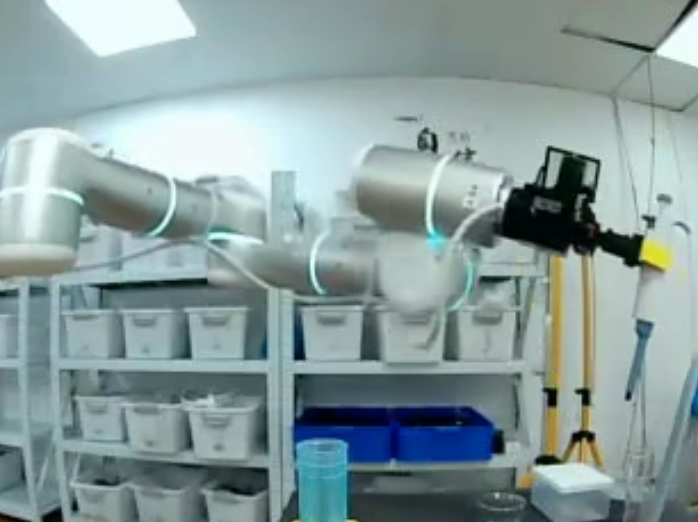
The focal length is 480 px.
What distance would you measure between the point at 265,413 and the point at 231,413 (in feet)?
0.86

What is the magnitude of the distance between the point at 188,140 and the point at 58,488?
2233 millimetres

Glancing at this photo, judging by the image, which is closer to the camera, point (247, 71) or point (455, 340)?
point (455, 340)

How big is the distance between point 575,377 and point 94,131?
336.6 centimetres

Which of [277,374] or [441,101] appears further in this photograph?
[441,101]

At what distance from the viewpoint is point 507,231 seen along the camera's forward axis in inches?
20.61

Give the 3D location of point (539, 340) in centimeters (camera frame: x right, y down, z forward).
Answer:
(99.4, 38.3, 234.7)

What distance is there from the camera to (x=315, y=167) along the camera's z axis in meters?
2.71

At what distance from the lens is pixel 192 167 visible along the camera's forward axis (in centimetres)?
275.4

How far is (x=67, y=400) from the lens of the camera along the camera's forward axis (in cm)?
238.1

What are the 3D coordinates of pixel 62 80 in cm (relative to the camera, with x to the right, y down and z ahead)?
(-173.9, -122.1, 249.6)

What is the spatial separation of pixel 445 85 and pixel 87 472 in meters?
3.08

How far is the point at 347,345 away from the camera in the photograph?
6.703ft

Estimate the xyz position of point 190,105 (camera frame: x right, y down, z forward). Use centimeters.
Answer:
(-97.8, -101.9, 284.8)

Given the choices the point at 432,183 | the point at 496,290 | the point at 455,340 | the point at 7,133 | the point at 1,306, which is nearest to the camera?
the point at 432,183

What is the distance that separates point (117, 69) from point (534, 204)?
278.0 cm

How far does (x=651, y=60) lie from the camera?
2.26 m

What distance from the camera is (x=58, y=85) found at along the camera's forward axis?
2535 millimetres

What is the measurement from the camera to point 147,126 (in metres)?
2.84

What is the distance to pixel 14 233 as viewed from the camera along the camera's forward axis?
468 millimetres

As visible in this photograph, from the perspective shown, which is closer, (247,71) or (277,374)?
(277,374)

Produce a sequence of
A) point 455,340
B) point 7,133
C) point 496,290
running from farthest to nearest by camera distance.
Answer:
1. point 7,133
2. point 455,340
3. point 496,290

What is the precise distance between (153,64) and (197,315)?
5.169 ft
